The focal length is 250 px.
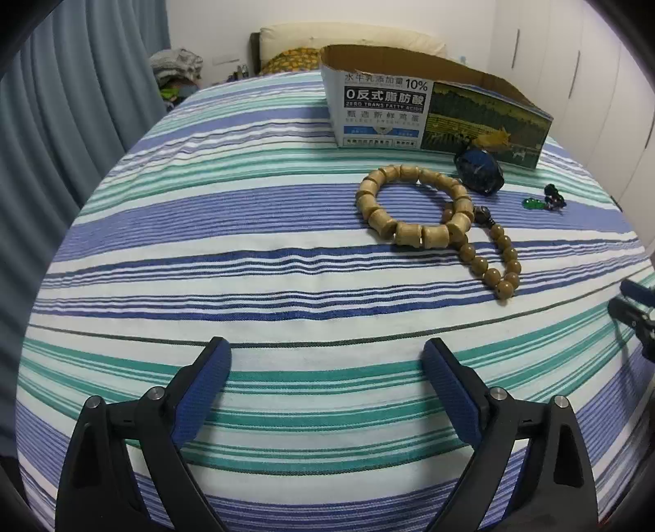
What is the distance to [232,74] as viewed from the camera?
1.671 m

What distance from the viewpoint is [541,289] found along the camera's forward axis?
130 mm

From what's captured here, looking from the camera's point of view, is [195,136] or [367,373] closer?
[367,373]

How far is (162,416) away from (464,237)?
7.02 inches

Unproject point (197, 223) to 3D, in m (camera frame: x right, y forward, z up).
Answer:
(-0.093, 0.165, 0.035)

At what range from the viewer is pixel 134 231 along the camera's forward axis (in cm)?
16.5

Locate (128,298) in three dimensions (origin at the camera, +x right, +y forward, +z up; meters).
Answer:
(-0.128, 0.127, -0.018)

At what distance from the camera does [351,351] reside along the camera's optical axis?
0.113 metres

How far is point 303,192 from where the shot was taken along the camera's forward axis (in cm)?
18.2

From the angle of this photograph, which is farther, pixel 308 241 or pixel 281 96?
pixel 281 96

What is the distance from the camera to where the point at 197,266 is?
0.467 ft

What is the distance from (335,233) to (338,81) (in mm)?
139

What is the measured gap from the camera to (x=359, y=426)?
0.092 metres

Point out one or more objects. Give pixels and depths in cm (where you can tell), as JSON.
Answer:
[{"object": "round-bead bracelet", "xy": [495, 257]}, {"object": "striped cloth", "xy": [245, 262], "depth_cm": 14.4}, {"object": "open cardboard box", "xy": [433, 110], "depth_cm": 18.8}, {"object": "dark watch", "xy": [479, 170], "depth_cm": 17.8}, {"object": "chunky wooden bead bracelet", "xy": [409, 204]}, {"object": "green-beaded charm", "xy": [544, 201]}]

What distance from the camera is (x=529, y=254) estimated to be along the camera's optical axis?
0.148 meters

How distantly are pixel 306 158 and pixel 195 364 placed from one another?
0.191 m

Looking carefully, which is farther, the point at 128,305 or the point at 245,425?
the point at 128,305

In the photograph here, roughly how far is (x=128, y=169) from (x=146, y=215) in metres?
0.143
